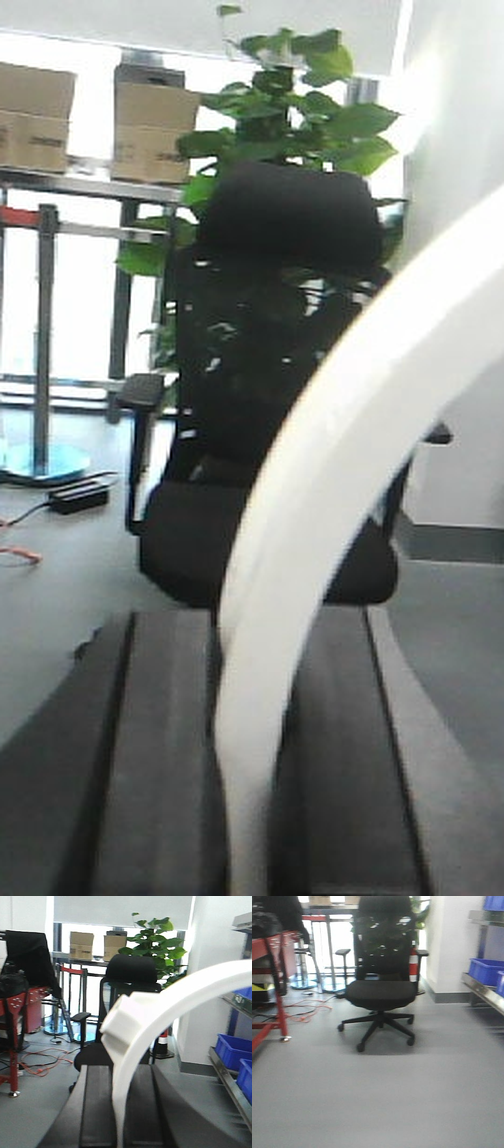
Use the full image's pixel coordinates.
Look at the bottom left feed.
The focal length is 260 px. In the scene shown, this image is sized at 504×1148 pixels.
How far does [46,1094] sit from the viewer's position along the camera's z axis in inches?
79.23

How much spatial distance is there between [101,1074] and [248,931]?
2188 mm

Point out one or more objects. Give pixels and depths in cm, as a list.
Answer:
- white curved PVC pipe [182, 995]: 8.0 cm

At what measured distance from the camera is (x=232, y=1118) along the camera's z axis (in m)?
1.922

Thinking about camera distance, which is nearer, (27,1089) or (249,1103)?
(249,1103)

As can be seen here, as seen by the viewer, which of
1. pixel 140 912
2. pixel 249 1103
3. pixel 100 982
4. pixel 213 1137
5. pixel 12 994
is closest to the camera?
pixel 213 1137

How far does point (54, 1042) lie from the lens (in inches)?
115.00

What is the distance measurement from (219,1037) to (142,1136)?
7.113 feet

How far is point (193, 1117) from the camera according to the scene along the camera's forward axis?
7.6 cm

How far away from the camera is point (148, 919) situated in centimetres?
297.1

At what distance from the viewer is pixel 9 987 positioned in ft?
5.600

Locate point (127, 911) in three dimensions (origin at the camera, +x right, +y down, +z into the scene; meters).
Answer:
(0.015, -1.270, 2.973)

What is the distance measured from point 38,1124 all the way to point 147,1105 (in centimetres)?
181.8

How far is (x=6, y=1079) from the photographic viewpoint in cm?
193.6

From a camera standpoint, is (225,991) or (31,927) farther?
(31,927)

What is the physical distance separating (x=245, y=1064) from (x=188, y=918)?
6.202 feet

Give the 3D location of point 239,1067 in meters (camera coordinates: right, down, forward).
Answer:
(0.794, 0.313, 1.868)

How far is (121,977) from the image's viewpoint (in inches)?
77.72
